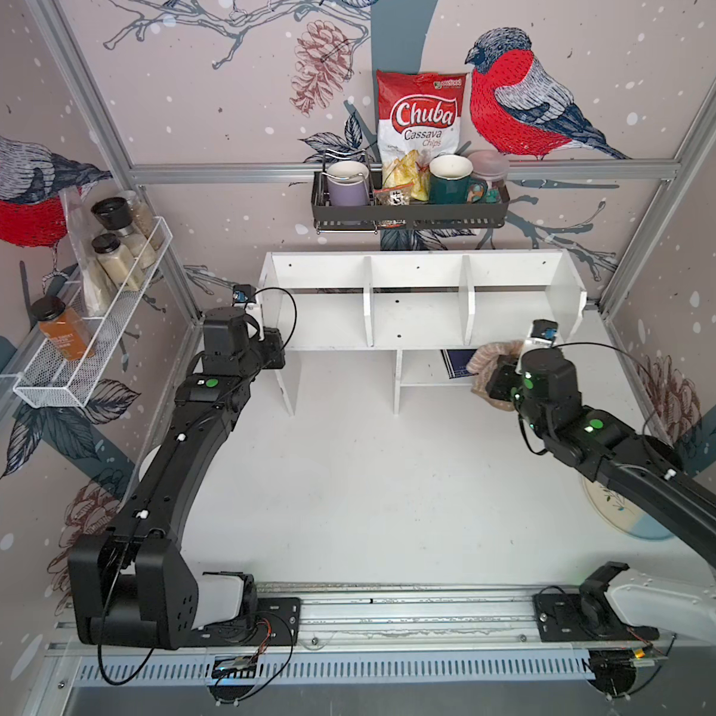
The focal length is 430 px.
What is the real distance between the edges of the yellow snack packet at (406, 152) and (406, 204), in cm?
9.5
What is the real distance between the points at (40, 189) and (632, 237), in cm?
127.0
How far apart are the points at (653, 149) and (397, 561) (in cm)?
101.9
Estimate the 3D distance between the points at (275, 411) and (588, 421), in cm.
68.6
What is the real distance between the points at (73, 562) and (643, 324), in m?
1.237
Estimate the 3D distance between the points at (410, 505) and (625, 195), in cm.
88.1
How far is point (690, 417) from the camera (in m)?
0.954
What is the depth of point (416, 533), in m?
0.857
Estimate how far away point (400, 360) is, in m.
0.861
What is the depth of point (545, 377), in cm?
57.4
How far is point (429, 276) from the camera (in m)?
0.863
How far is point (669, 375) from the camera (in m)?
1.023
